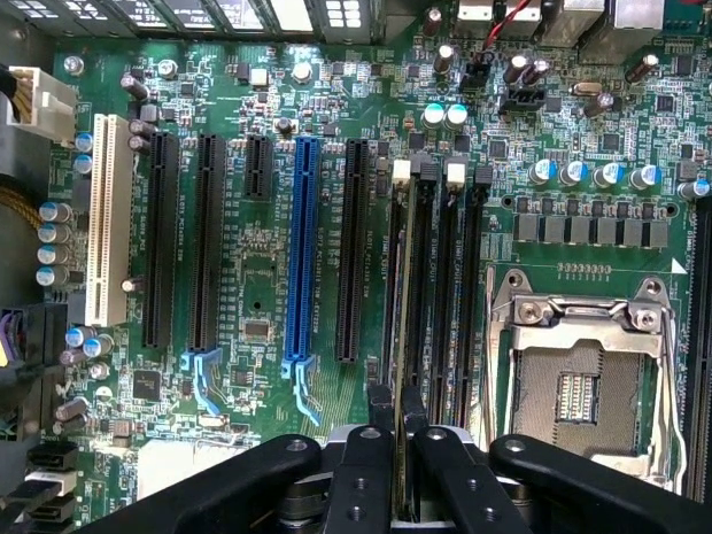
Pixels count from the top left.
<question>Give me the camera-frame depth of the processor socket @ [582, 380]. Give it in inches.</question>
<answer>Around 7.2 in.</answer>
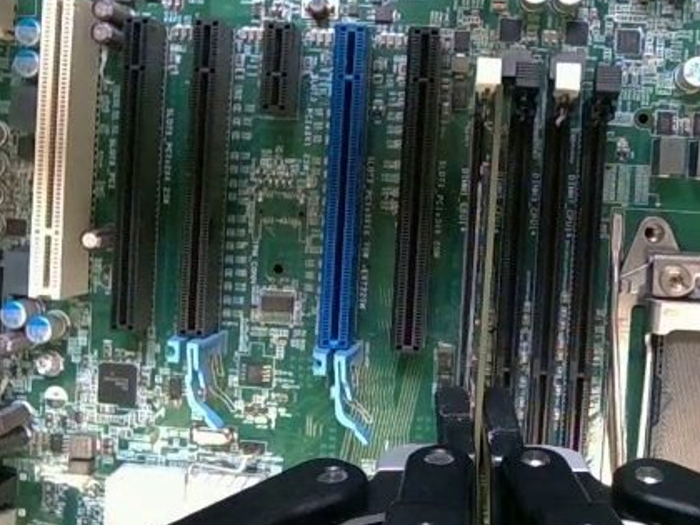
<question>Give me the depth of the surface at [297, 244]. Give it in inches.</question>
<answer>Around 7.6 in.</answer>
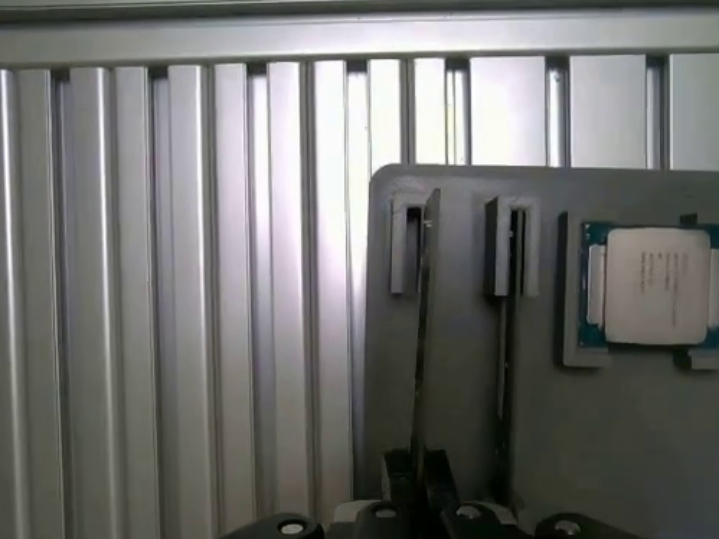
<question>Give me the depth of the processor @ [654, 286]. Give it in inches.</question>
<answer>Around 8.0 in.</answer>
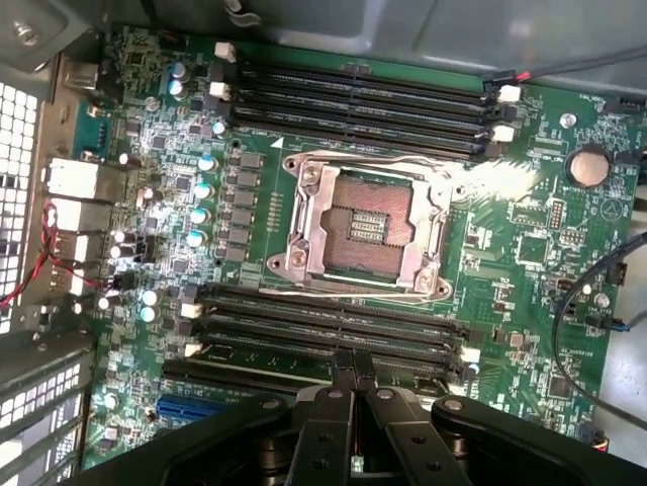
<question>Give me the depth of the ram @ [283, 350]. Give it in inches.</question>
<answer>Around 8.6 in.</answer>
